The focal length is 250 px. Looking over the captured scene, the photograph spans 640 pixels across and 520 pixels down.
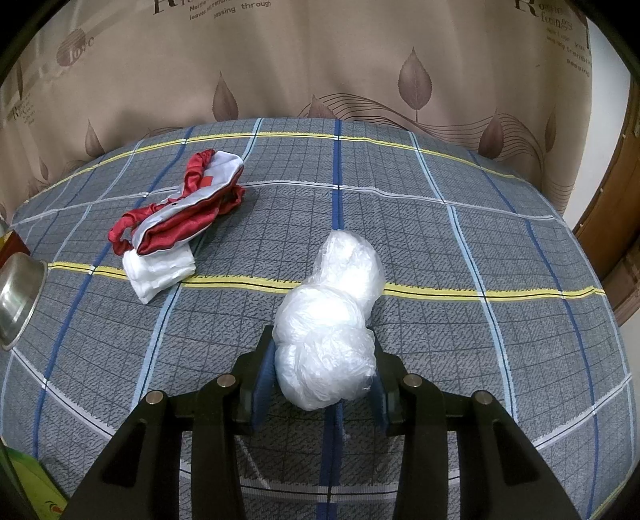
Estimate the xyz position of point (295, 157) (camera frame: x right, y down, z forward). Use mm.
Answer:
(-26, -122, 246)

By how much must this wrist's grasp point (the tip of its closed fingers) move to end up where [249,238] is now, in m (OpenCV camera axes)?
(-0.050, -0.059, 0.037)

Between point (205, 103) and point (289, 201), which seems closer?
point (289, 201)

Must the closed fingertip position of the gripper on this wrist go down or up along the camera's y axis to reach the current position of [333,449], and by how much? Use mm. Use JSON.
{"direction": "down", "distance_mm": 41}

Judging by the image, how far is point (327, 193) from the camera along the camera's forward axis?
0.665 ft

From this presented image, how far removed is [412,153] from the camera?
26.4cm

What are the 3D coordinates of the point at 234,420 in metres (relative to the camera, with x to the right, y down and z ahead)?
(-0.026, 0.045, 0.061)

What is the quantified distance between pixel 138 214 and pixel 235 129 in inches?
7.87

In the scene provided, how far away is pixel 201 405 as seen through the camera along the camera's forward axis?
61mm

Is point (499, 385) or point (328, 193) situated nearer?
point (499, 385)

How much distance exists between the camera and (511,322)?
127mm

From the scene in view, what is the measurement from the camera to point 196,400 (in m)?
0.07

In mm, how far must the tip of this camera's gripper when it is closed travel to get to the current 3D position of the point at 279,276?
45

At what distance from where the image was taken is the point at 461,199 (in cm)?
21.3

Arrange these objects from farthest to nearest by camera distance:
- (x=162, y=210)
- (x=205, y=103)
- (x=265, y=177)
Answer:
(x=205, y=103) → (x=265, y=177) → (x=162, y=210)

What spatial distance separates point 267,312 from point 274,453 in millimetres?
74

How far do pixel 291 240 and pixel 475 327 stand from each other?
133mm

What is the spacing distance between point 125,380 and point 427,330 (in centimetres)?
17.6

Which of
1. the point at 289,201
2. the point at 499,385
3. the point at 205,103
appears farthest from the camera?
the point at 205,103

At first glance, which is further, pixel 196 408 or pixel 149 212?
pixel 149 212

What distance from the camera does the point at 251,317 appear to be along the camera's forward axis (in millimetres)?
129

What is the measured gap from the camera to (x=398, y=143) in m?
0.27

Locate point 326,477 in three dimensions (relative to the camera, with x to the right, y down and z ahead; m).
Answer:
(0.003, 0.089, 0.079)

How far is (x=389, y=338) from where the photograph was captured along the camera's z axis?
0.12 meters

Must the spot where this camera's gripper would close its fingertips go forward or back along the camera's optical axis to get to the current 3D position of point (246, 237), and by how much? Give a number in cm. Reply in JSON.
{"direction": "forward", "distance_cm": 3.8}

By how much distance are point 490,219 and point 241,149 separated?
0.28 metres

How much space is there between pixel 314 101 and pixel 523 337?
350mm
